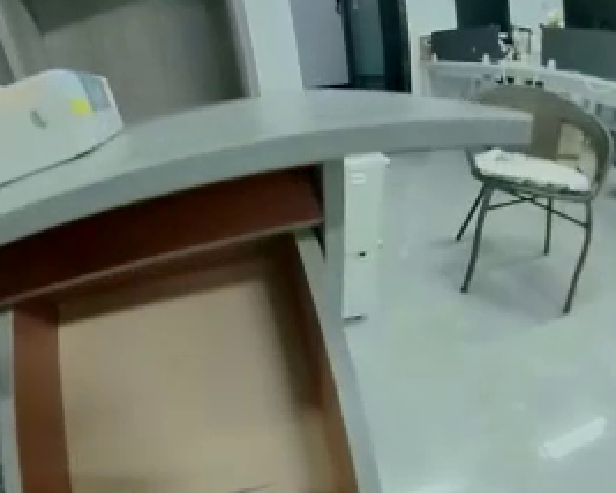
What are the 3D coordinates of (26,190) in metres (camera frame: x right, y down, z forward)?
(-0.124, -0.034, 0.130)

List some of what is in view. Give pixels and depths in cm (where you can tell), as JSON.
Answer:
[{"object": "grey desktop", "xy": [158, 146]}, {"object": "chair", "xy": [531, 203]}, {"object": "wooden desk drawer", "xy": [174, 376], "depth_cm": 19.9}]

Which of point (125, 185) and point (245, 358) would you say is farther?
point (245, 358)

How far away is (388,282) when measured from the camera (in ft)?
4.46

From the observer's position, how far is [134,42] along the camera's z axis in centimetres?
43.1

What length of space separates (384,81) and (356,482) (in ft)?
12.17

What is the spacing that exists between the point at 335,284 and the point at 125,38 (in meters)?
0.46

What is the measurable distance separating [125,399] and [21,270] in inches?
4.16

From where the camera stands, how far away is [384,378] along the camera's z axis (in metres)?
0.94

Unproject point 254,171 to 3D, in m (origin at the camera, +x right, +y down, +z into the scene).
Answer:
(-0.017, -0.026, 0.121)

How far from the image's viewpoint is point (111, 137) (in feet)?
0.79

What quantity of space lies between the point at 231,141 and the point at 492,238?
5.808ft

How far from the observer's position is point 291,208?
178mm

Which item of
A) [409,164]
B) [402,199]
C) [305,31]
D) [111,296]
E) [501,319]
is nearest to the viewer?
[111,296]

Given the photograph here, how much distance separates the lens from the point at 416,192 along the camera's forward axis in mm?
2229

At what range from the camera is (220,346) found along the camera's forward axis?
0.21 metres

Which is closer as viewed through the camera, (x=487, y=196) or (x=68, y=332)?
(x=68, y=332)

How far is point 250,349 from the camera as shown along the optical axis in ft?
0.70
